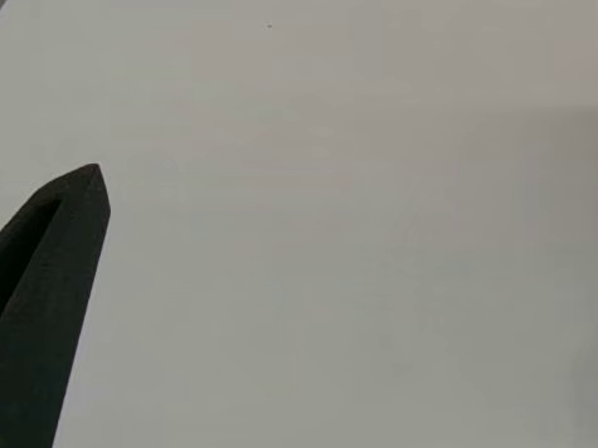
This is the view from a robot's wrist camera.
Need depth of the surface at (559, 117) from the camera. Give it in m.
It's about 0.447m away.

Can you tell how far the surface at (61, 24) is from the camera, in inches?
20.5in from the camera.

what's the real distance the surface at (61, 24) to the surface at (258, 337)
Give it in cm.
It's about 27.9cm.

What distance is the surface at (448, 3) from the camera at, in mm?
Somewhere near 534mm.

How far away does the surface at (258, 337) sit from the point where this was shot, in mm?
Estimated at 345mm.

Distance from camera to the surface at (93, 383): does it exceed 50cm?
no

